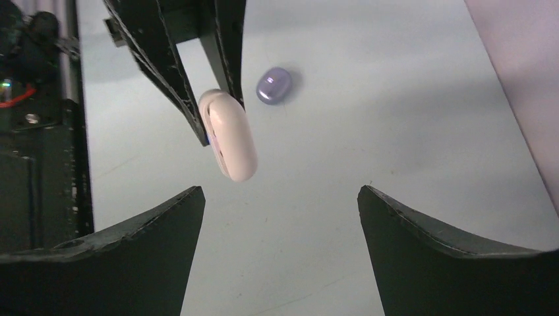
how long is the case -> Looks like 6.4 cm.
From this photo, how wide is the case? -> 2.8 cm, roughly.
